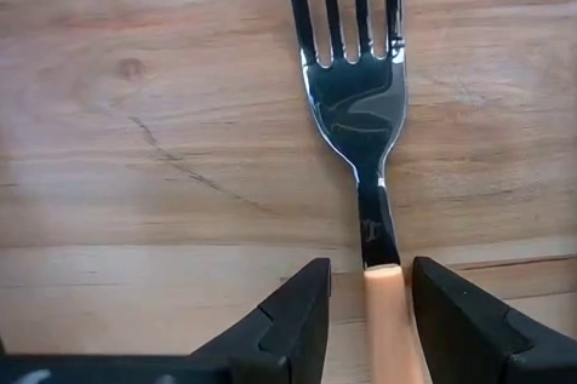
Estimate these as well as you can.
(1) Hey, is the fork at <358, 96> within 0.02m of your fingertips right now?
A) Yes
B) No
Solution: B
